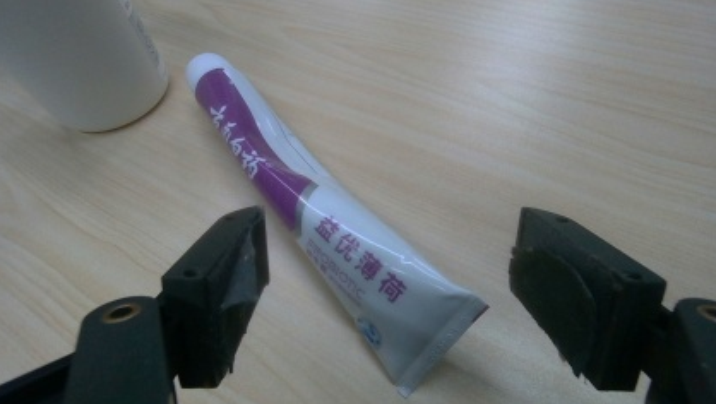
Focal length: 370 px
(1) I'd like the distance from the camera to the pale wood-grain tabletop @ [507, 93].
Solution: 0.206 meters.
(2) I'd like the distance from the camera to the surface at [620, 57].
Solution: 0.215 meters.
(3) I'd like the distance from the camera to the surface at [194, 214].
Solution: 0.178 meters.
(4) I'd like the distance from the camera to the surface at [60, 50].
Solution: 0.178 meters.
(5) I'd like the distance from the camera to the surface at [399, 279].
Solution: 0.116 meters.
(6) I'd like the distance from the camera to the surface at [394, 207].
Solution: 0.170 meters.
